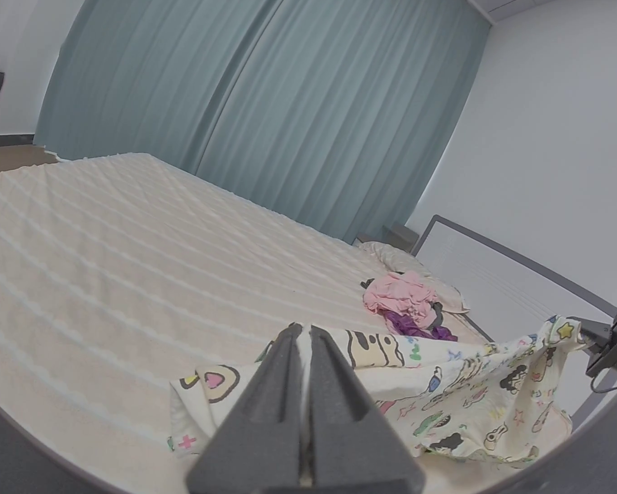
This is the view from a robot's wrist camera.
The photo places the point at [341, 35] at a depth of four feet.
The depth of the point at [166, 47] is three feet.
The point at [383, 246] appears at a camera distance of five feet.
